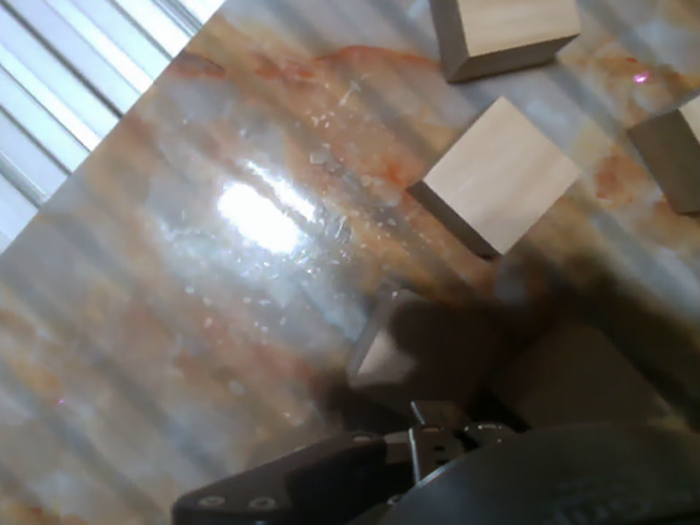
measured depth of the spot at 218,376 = 396 millimetres.
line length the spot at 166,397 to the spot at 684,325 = 319 millimetres.
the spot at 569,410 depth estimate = 351 millimetres.
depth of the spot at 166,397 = 394 millimetres.
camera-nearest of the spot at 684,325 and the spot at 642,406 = The spot at 642,406.
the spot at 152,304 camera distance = 393 millimetres.
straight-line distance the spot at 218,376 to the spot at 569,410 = 200 millimetres.
